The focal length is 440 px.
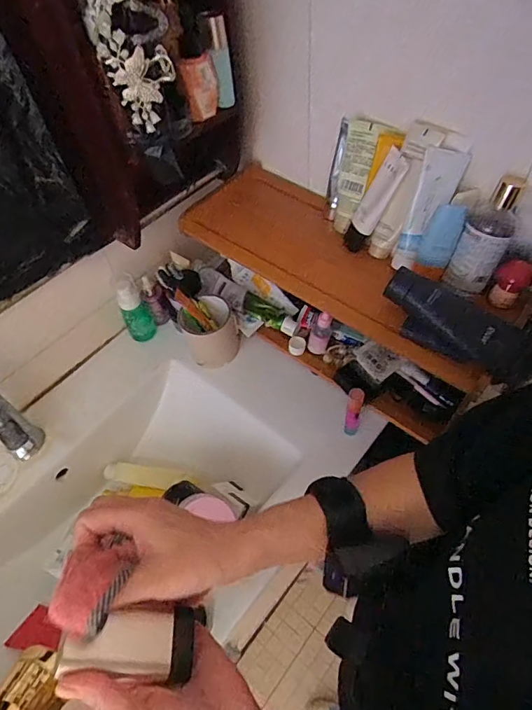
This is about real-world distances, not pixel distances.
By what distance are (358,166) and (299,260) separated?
14.6cm

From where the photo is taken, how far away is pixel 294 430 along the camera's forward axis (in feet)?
2.171

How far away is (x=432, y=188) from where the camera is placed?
53.7cm

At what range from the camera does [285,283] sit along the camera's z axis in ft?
1.962

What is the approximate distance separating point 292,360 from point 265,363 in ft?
0.151

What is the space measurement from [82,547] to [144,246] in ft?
1.777

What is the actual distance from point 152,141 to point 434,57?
349 mm

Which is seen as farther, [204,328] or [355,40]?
[204,328]

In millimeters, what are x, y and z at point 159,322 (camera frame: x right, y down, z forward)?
(-188, -58, 778)

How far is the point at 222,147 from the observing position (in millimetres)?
664

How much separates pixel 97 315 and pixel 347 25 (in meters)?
0.535

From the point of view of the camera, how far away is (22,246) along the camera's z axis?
55.1cm

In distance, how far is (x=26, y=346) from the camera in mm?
664

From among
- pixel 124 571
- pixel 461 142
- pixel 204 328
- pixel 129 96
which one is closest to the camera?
pixel 124 571

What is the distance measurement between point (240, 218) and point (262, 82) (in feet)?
0.658

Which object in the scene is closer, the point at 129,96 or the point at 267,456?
the point at 129,96

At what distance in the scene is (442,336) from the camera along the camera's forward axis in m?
0.511

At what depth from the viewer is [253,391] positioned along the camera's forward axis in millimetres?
708

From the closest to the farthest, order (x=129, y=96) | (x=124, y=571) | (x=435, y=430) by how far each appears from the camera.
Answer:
(x=124, y=571) < (x=129, y=96) < (x=435, y=430)

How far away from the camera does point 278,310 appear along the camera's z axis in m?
0.734

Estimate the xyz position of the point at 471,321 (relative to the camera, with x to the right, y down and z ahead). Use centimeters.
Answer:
(23.5, -3.9, 50.2)

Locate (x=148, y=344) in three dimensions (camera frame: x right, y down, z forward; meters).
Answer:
(-0.201, -0.017, 0.754)

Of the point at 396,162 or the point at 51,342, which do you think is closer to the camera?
the point at 396,162
